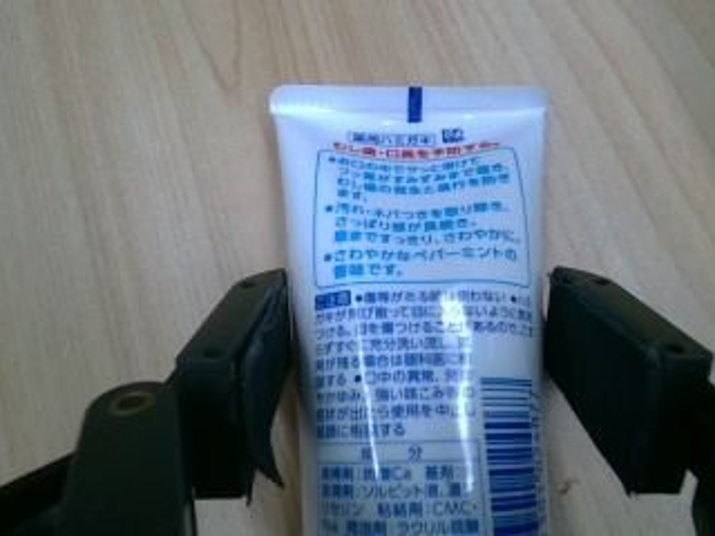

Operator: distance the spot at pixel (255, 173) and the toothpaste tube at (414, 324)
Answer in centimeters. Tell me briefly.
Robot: Around 5.8 cm, point to point.
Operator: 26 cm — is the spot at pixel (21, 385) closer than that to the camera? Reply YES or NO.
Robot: YES.
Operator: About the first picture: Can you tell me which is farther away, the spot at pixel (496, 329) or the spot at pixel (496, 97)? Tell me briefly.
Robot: The spot at pixel (496, 97) sits farther back.
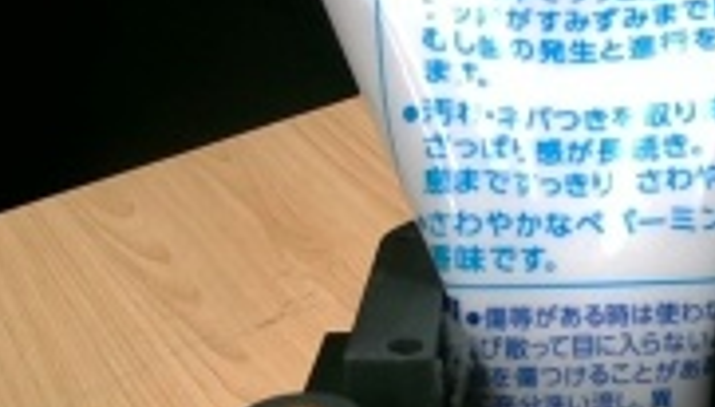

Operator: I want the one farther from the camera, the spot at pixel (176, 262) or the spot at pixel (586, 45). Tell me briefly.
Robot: That's the spot at pixel (176, 262).
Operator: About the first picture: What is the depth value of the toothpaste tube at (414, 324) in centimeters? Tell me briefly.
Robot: Somewhere near 8.3 cm.
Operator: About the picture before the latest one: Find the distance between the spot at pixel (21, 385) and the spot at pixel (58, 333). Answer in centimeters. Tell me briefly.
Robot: ~1.3 cm
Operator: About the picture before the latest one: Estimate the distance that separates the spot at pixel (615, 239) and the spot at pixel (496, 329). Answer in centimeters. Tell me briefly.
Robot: That's roughly 4.7 cm.
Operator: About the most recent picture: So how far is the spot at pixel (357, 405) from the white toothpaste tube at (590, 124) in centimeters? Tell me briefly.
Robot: They're about 3.3 cm apart.
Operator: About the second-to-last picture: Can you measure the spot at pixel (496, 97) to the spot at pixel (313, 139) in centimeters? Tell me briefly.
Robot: approx 4.3 cm
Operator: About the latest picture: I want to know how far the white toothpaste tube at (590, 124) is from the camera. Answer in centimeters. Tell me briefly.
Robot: About 7.7 cm.
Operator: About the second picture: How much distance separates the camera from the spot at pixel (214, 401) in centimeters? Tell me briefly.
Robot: Somewhere near 36.3 cm.
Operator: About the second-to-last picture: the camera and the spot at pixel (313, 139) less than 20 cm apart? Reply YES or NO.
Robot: YES.
